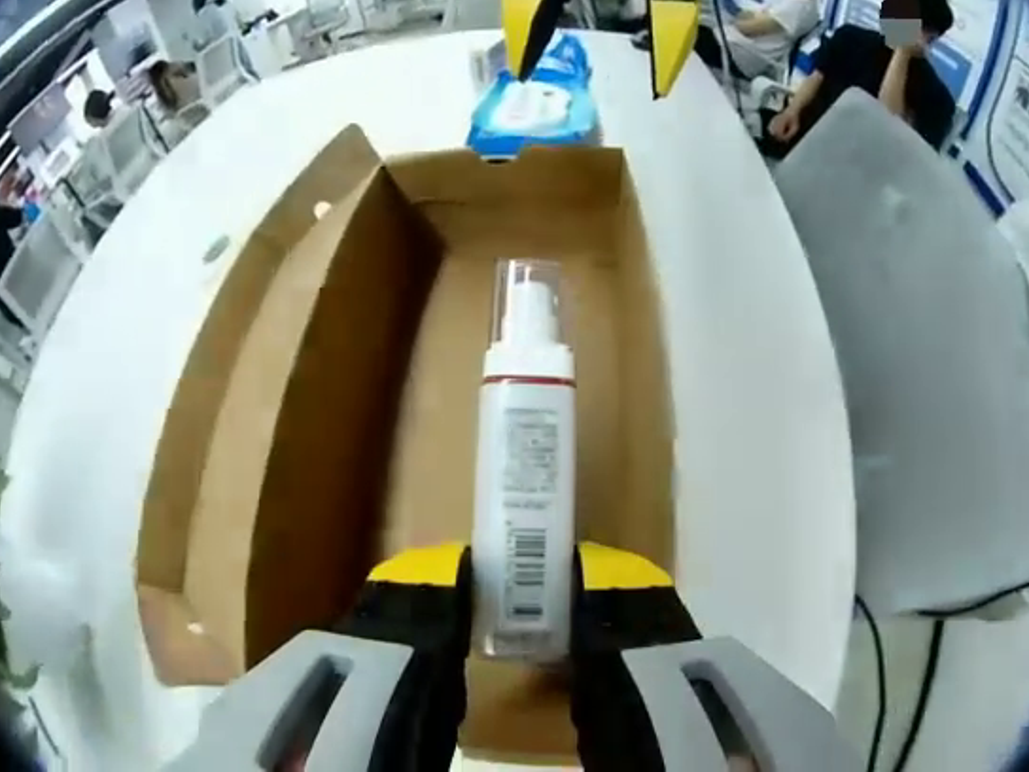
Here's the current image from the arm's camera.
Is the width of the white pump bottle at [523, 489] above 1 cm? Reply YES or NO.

YES.

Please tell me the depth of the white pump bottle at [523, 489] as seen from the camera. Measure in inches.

Around 4.1 in.

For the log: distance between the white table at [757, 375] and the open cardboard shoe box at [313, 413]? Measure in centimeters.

Around 26.6 cm.

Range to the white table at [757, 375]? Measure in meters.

Around 0.236 m.

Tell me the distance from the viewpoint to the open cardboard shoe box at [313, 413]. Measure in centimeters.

Around 17.1 cm.

